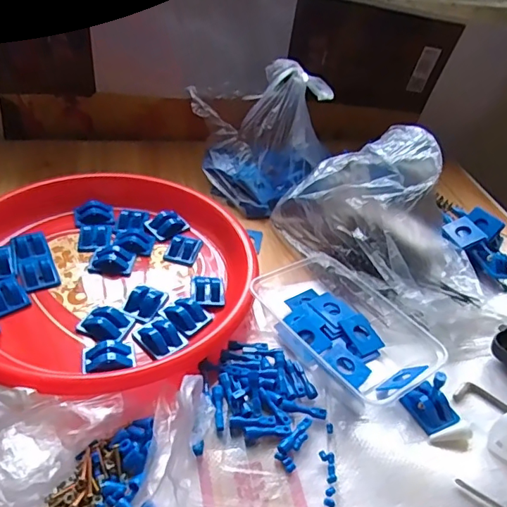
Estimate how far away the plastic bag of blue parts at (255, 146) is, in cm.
61.8
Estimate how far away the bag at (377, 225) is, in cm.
52.9
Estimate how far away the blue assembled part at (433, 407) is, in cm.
41.7
